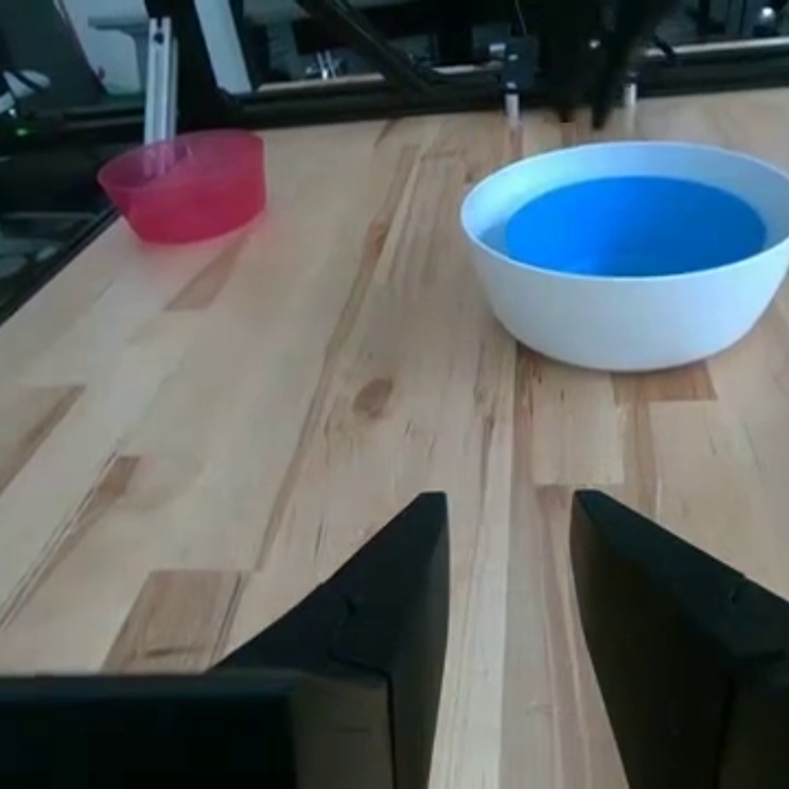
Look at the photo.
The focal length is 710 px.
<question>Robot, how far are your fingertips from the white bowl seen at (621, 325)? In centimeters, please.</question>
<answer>20.4</answer>
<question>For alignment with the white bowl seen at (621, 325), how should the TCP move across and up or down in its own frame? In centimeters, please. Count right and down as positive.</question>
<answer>(6.2, 2.2)</answer>
